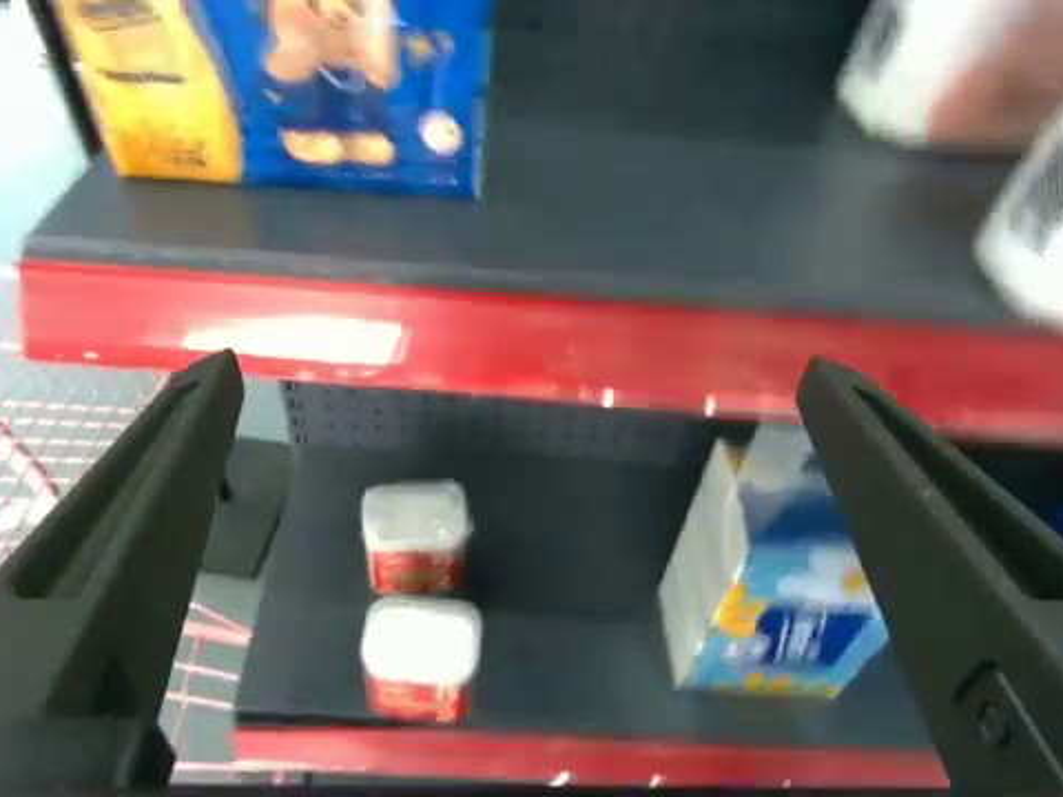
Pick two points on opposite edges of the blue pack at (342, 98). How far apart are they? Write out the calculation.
Physical size ≈ 10.1 cm
Edges: (233, 98), (483, 98)
Size in the image = 483 − 233 = 250 px
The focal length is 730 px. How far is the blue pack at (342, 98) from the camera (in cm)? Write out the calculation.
Distance from the camera = focal length × physical size ÷ size in the image = 730 × 10.1 ÷ 250 = 29.5 cm
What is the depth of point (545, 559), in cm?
67.8
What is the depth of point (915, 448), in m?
0.103
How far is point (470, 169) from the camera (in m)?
0.311
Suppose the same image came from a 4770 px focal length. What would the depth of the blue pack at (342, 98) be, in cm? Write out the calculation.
Distance from the camera = focal length × physical size ÷ size in the image = 4770 × 10.1 ÷ 250 = 192.7 cm
